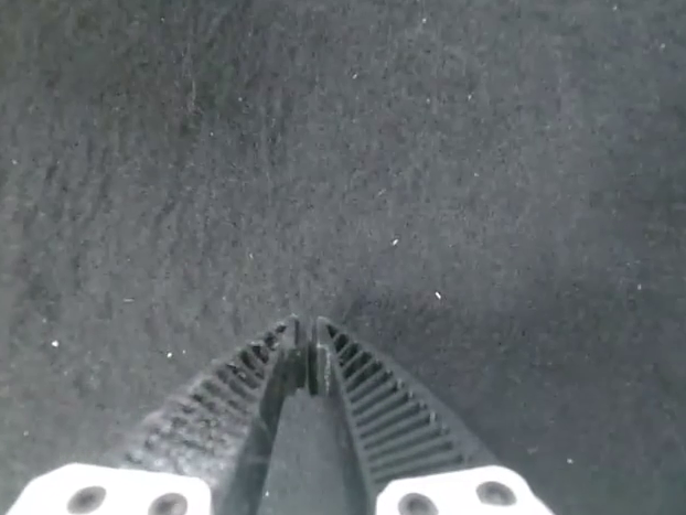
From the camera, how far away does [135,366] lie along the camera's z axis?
0.151m

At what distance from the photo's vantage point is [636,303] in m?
0.148

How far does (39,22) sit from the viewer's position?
6.24 inches

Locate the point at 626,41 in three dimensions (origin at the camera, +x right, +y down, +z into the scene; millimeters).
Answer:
(83, -63, 146)

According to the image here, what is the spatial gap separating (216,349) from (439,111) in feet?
0.322

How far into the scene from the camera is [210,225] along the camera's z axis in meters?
0.153

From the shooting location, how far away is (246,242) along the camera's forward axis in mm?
153

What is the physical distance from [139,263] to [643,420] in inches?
6.24

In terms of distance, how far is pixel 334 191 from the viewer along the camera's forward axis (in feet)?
0.505

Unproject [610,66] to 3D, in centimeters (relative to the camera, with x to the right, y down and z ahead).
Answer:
(7.8, -5.6, 14.7)

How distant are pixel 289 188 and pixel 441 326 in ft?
0.208

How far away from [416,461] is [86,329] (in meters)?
0.114

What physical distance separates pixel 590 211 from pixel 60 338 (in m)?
0.165

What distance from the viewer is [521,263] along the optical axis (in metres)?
0.152

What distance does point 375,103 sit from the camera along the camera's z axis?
6.01 inches

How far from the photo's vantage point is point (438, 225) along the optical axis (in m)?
0.152

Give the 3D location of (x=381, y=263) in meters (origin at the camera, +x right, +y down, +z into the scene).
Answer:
(0.012, 0.002, 0.152)

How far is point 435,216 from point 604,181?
49 mm
